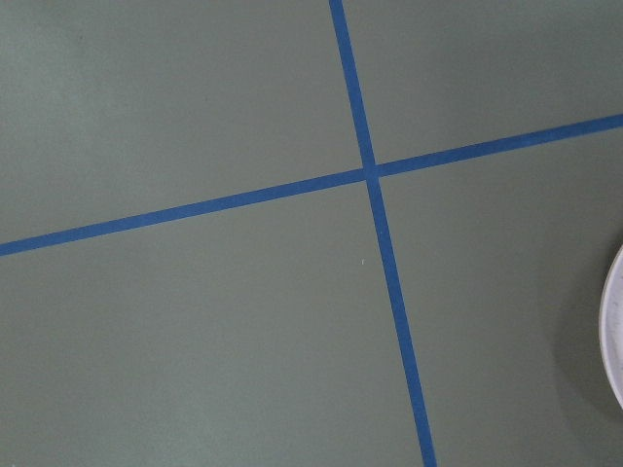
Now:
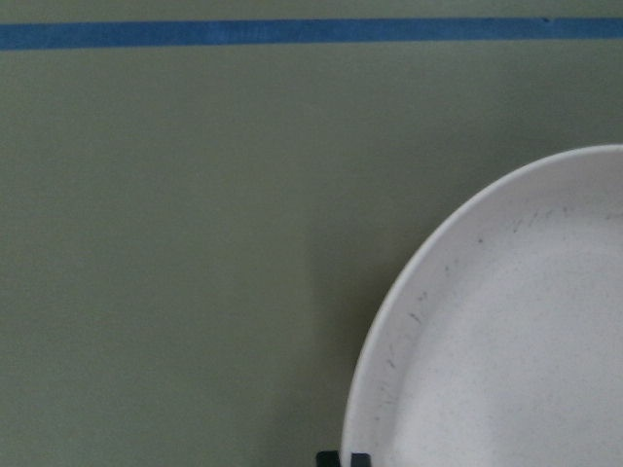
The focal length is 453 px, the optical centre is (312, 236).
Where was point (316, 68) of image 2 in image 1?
[588, 144]
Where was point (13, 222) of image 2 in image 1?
[441, 244]
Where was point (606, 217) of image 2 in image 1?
out of view
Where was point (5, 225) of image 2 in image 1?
[438, 246]
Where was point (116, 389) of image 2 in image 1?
[498, 322]
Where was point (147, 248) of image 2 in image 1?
[506, 251]
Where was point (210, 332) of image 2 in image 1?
[543, 291]
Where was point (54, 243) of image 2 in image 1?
[461, 253]
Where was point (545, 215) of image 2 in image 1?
out of view
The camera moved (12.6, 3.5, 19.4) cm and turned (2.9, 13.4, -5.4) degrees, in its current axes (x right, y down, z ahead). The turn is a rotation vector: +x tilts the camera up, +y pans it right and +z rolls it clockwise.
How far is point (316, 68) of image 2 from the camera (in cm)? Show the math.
Same point in image 1: (588, 144)
Lens distortion: small
Without the rotation = (588, 144) rotated by (-2.9, -13.4, 5.4) degrees = (463, 195)
Parallax in x = 463 - 316 = 147 px
Pixels from centre = 463 - 312 = 151 px
Depth = (focal length * move right - pixels from centre * move ahead) / parallax = (453 * 12.6 - 151 * 19.4) / 147 = (5707.8 - 2929.4) / 147 = 2778.4 / 147 = 18.9 cm
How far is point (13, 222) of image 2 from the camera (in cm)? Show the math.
Same point in image 1: (441, 244)
Lens distortion: small
Without the rotation = (441, 244) rotated by (-2.9, -13.4, 5.4) degrees = (330, 273)
Parallax in x = 330 - 13 = 317 px
Pixels from centre = 330 - 312 = 18 px
Depth = (focal length * move right - pixels from centre * move ahead) / parallax = (453 * 12.6 - 18 * 19.4) / 317 = (5707.8 - 349.2) / 317 = 5358.6 / 317 = 16.9 cm
